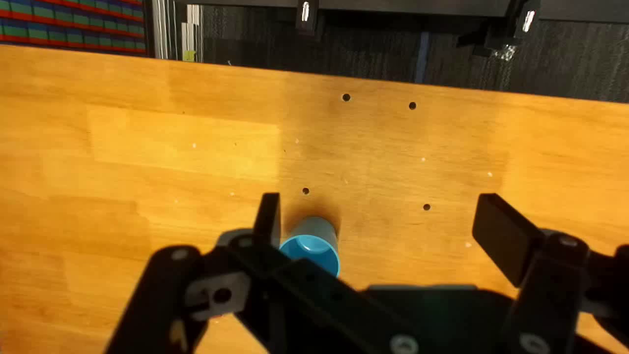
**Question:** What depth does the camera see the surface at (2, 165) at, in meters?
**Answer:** Roughly 0.544 meters

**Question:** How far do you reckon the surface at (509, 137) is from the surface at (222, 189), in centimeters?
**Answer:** Roughly 37.6 centimeters

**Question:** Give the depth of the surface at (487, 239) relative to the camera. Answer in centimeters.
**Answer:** Roughly 15.0 centimeters

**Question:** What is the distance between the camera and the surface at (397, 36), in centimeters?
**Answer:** Roughly 119.3 centimeters

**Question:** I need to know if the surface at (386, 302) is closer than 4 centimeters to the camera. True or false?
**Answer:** False

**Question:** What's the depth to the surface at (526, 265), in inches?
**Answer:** Roughly 4.9 inches

